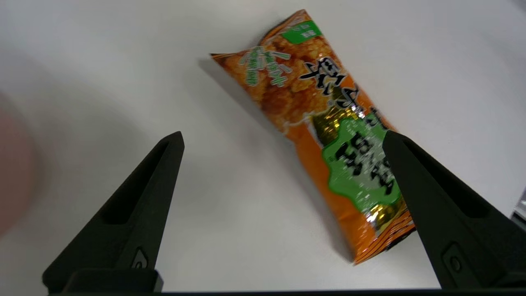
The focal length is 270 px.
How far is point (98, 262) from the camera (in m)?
0.063
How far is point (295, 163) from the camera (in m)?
0.239
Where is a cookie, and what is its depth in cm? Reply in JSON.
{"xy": [329, 123], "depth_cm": 19.8}
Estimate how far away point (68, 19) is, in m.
0.246
